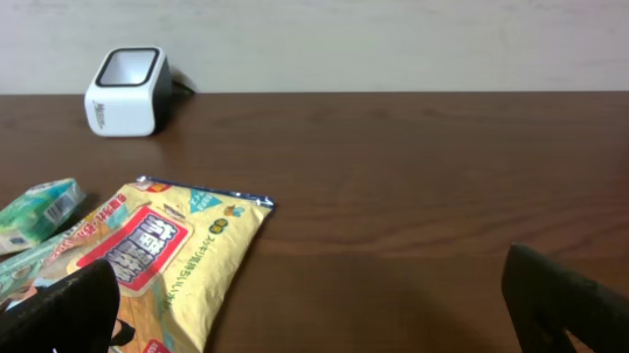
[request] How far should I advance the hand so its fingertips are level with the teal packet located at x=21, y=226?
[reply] 17.6 centimetres.
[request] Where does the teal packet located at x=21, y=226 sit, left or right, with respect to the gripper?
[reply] Left.
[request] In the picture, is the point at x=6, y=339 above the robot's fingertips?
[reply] No.
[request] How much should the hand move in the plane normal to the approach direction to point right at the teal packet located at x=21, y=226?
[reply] Left: 22.6 centimetres and down: 11.1 centimetres.
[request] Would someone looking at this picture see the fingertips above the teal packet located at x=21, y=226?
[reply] No.
